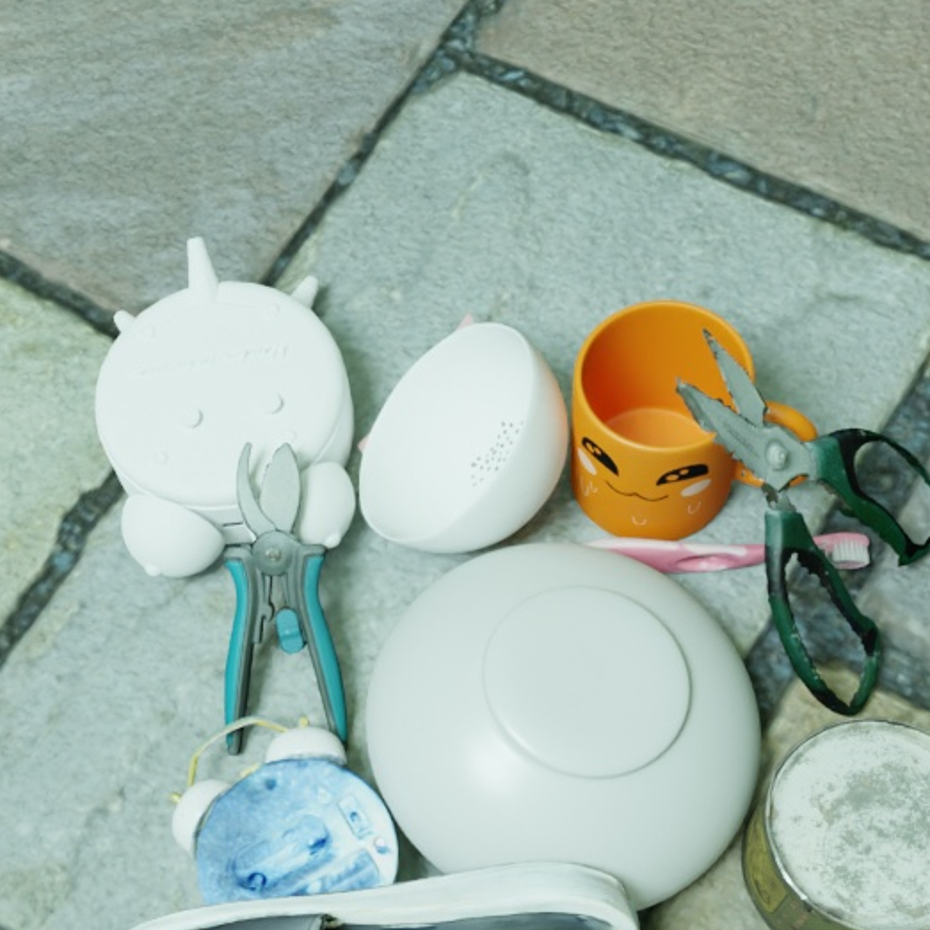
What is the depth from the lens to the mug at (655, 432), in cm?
75.2
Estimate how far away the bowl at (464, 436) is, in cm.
77.4
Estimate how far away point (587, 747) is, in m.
0.679
